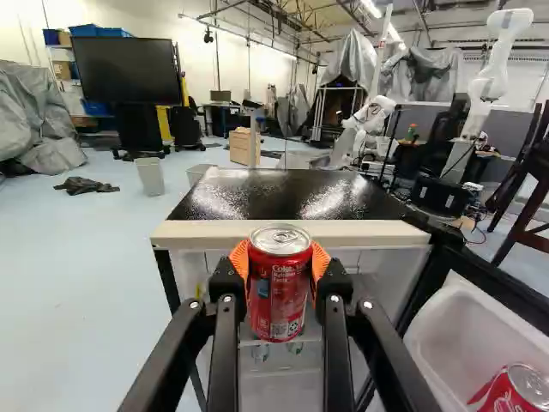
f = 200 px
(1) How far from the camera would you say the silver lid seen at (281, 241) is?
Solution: 0.6 feet
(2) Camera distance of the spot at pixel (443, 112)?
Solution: 6.6 feet
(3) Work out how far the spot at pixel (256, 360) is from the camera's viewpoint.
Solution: 2.1 feet
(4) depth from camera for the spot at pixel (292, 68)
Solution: 26.4 feet
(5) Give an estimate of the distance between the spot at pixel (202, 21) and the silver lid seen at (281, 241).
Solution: 25.1 feet
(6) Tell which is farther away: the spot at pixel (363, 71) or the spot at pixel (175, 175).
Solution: The spot at pixel (363, 71)
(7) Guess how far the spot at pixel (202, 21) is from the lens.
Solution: 17.6 feet
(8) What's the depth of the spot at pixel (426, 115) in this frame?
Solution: 9.3 feet
